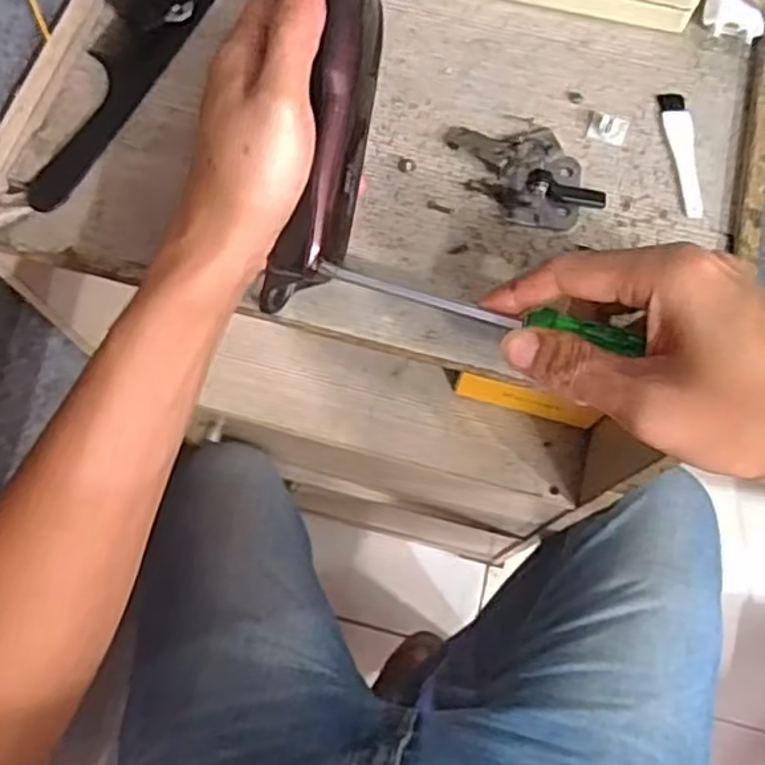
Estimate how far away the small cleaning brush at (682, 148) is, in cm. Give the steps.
Edge pixels: (668, 93), (700, 220)
Real size parallel to the image plane ≈ 7.2 cm
Size in pixels = sqrt((700 - 668)^2 + (220 - 93)^2) = 131 px
Focal length ≈ 770 px
Distance = focal length * real size / size in pixels = 770 * 7.2 / 131 = 42.3 cm
